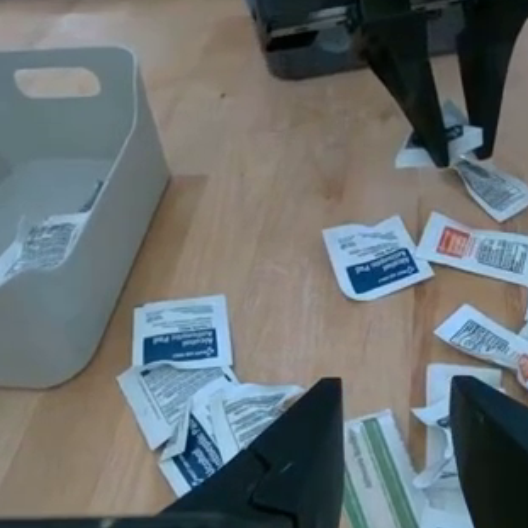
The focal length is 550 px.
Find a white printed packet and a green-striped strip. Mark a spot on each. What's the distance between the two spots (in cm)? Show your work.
White printed packet: pixel (379, 269), depth ≈ 30.5 cm
Green-striped strip: pixel (372, 428), depth ≈ 25.0 cm
Offset across the image ≈ 7.6 cm
Depth offset = 30.5 - 25.0 = 5.5 cm
Distance = √(offset across the image² + depth offset²) = √(7.6² + 5.5²) = 9.4 cm
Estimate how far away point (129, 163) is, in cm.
30.7
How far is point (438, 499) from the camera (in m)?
0.225
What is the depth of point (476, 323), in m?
0.277
